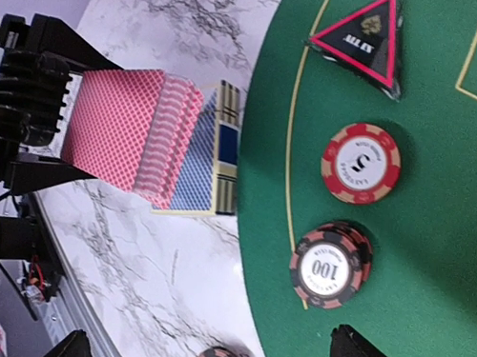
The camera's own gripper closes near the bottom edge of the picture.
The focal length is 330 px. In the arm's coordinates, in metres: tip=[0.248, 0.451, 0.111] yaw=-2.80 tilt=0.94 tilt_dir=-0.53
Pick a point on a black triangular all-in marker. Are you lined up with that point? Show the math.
Black triangular all-in marker: at (362, 43)
Where the gripper would land if it went straight down: (317, 309)
Gap right in the image: about 0.041 m
Gap up in the image: about 0.139 m
Image right, in the arm's axes = (cos(yaw), sin(yaw)) = (cos(-2.80), sin(-2.80)) = (-0.942, -0.335)
Image up, in the arm's axes = (-sin(yaw), cos(yaw)) = (0.335, -0.942)
Move = gap right * image right + gap up * image up = 0.041 * (-0.942, -0.335) + 0.139 * (0.335, -0.942) = (0.008, -0.145) m
Goal = tip + move = (0.248, 0.451) + (0.008, -0.145) = (0.256, 0.306) m
Distance to move = sqrt(0.008^2 + (-0.145)^2) = 0.145 m
Lined up (within 0.02 m)? 0.145 >= 0.02, so no
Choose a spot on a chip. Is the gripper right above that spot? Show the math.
Chip: at (362, 157)
Where the gripper would land if it went straight down: (317, 309)
Gap right in the image: about 0.029 m
Gap up in the image: about 0.075 m
Image right, in the arm's axes = (cos(yaw), sin(yaw)) = (cos(-2.80), sin(-2.80)) = (-0.942, -0.335)
Image up, in the arm's axes = (-sin(yaw), cos(yaw)) = (0.335, -0.942)
Move = gap right * image right + gap up * image up = 0.029 * (-0.942, -0.335) + 0.075 * (0.335, -0.942) = (-0.002, -0.080) m
Goal = tip + move = (0.248, 0.451) + (-0.002, -0.080) = (0.246, 0.371) m
Distance to move = sqrt((-0.002)^2 + (-0.080)^2) = 0.080 m
Lined up (within 0.02 m)? 0.080 >= 0.02, so no
